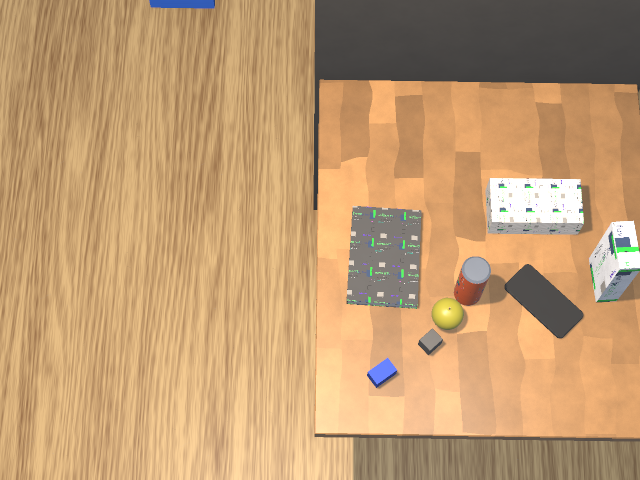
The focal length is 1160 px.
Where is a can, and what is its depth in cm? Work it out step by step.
Location: (472, 280)
Opposite edges: (459, 275), (484, 285)
Span in pixels = √((484 − 459)² + (285 − 275)²) = 27 px
Actual span ≈ 4.9 cm
Depth = focal length × actual span / span in pixels = 1160 × 4.9 / 27 = 210.5 cm
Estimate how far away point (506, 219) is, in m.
2.21
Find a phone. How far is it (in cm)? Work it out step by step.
Location: (543, 301)
Opposite edges: (515, 274), (572, 327)
Span in pixels = √((572 − 515)² + (327 − 274)²) = 78 px
Actual span ≈ 14.7 cm
Depth = focal length × actual span / span in pixels = 1160 × 14.7 / 78 = 218.6 cm
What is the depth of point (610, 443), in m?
2.80
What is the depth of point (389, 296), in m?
2.20
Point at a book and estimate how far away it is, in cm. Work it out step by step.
Location: (384, 257)
Opposite edges: (381, 305), (388, 208)
Span in pixels = √((388 − 381)² + (305 − 208)²) = 97 px
Actual span ≈ 19.8 cm
Depth = focal length × actual span / span in pixels = 1160 × 19.8 / 97 = 236.8 cm
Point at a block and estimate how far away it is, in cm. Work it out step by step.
Location: (382, 372)
Opposite edges: (371, 380), (392, 365)
Span in pixels = √((392 − 371)² + (380 − 365)²) = 26 px
Actual span ≈ 4.8 cm
Depth = focal length × actual span / span in pixels = 1160 × 4.8 / 26 = 214.2 cm
